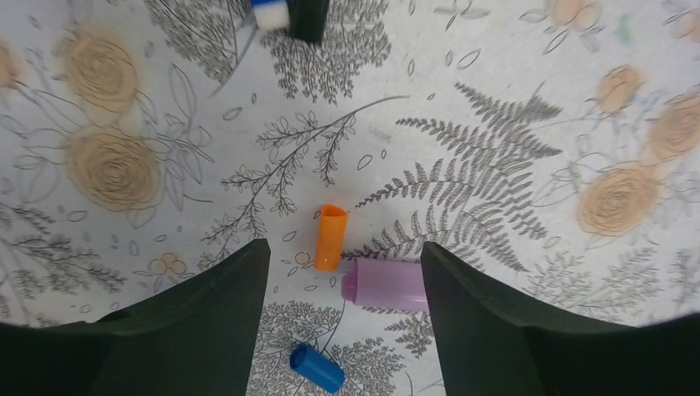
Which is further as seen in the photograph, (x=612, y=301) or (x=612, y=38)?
(x=612, y=301)

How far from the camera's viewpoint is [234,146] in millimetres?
152

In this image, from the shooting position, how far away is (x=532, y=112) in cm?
15.3

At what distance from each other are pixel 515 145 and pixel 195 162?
14.2 cm

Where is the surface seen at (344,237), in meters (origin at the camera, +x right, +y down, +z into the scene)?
(-0.003, 0.017, 0.175)

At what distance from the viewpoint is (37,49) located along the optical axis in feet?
0.43

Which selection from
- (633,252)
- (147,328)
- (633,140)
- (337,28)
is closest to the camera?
(147,328)

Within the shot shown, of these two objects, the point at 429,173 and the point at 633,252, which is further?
the point at 633,252

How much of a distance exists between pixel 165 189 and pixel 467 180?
0.453 ft

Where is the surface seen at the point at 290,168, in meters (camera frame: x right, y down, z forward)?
(-0.027, -0.015, 0.158)

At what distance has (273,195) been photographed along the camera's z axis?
0.16 metres

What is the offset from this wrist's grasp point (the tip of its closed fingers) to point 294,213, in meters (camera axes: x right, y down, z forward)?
(-0.025, -0.013, 0.018)

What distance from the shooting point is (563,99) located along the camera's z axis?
15.2cm

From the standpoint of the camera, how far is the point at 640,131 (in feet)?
0.53

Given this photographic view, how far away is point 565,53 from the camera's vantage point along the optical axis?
143mm

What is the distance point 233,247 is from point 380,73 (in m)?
0.11

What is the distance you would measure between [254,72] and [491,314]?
0.394 ft

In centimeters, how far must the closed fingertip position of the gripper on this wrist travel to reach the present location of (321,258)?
2.8

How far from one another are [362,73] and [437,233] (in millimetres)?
85

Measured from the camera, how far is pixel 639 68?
148mm

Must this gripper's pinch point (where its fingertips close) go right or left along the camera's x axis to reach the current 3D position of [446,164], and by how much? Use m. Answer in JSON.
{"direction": "right", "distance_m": 0.045}

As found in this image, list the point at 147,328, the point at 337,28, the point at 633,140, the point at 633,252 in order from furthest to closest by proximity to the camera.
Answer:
the point at 633,252 > the point at 633,140 > the point at 337,28 > the point at 147,328

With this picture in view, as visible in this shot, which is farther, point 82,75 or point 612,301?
point 612,301

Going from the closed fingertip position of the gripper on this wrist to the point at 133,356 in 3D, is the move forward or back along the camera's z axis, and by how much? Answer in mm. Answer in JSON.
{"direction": "back", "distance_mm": 94}

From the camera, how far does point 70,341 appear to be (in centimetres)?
4.4

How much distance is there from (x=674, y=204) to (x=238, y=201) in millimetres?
216

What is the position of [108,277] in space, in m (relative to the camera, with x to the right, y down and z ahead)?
(-0.123, 0.038, 0.177)
